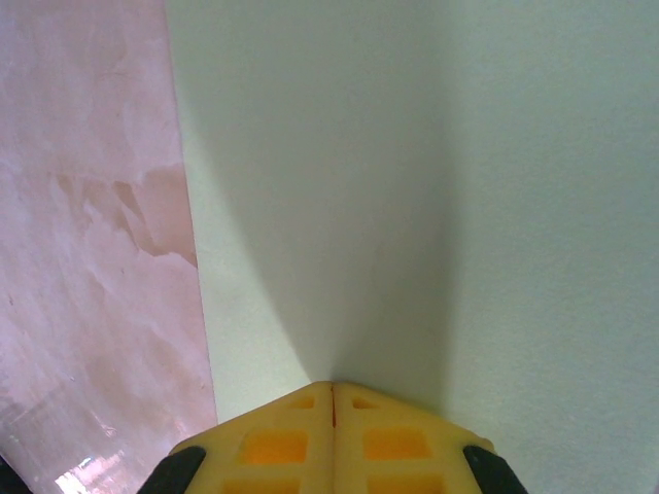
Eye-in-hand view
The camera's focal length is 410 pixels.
From the lens, the surface at 475,380 is about 7.2 cm away.
From the camera's viewpoint, the farther of the surface at 21,191 and the surface at 414,142 is the surface at 21,191.
The surface at 414,142 and the surface at 475,380 are 4.3 cm apart.
The z-distance from the camera to the surface at 622,26 is 4.8 cm.
Straight-line distance, the surface at 601,68 to the surface at 590,226: 2.0 cm.
The surface at 601,68 is at a depth of 5.0 cm.
The distance separating the surface at 21,191 and the surface at 622,26 is roughly 19.3 cm.
